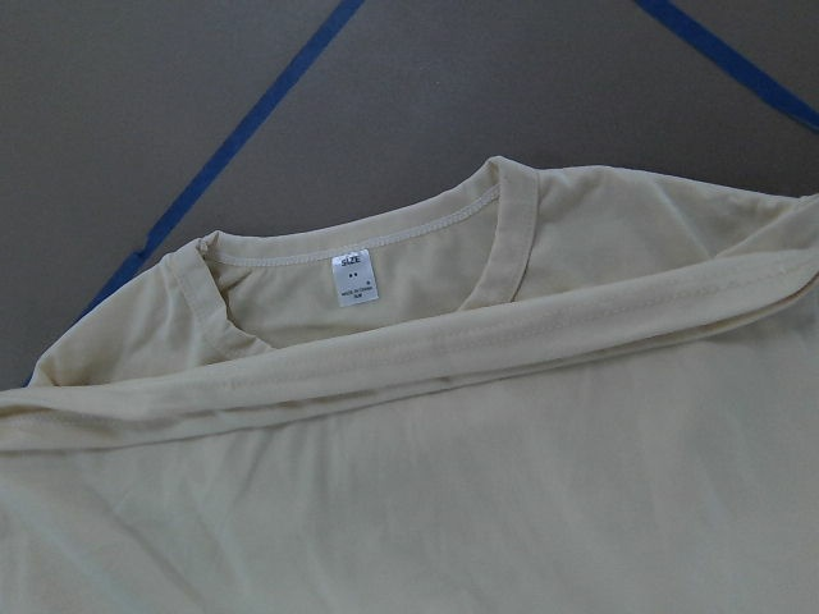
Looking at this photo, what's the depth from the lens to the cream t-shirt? 27.9 cm.
